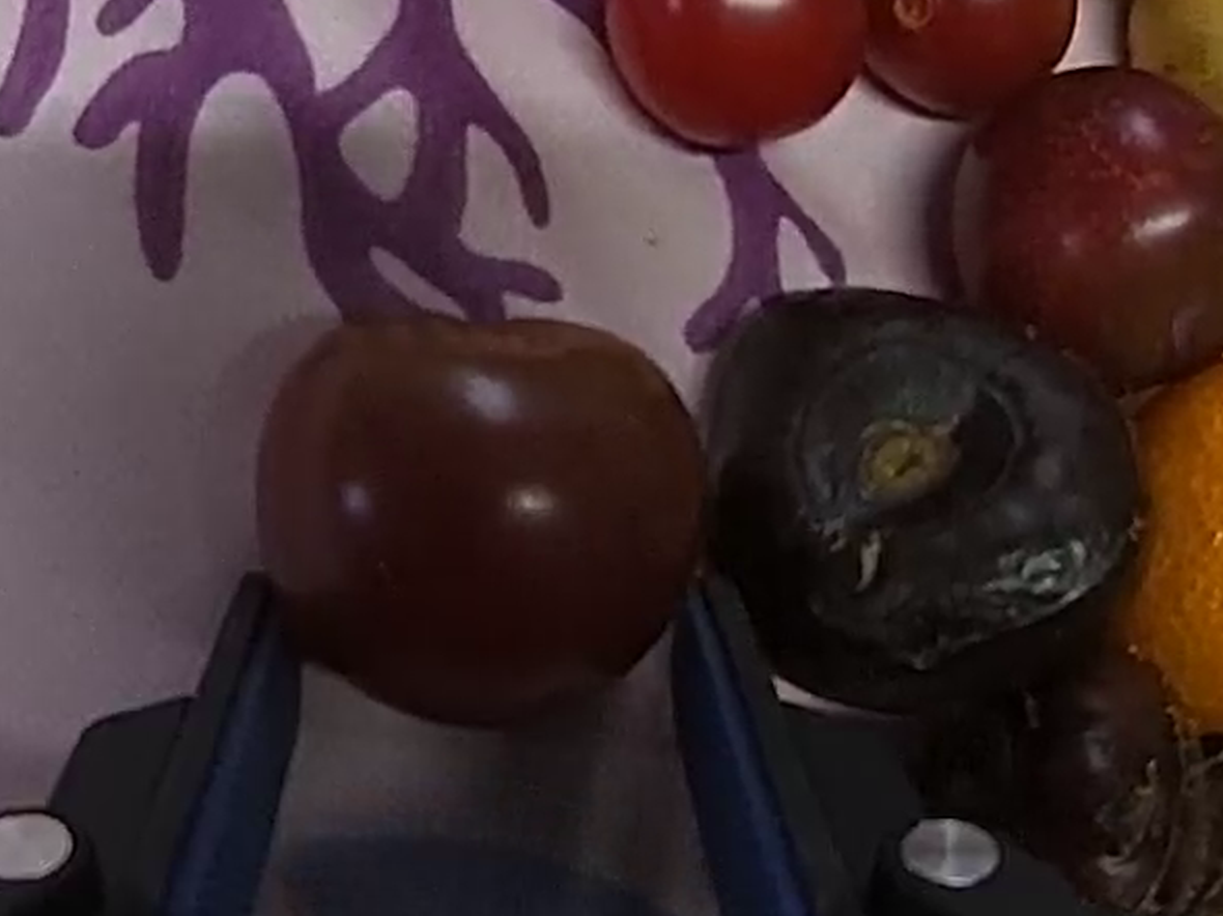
Question: If the dark red plum located at <479, 510> were nudged slightly to the left in the image, would the gap between it and the dark purple fruit located at <917, 494> in the photo shrink?
Answer: no

Question: After a left-right flip of the image, is the dark purple fruit located at <917, 494> to the left or right of the dark red plum located at <479, 510>?
Answer: left

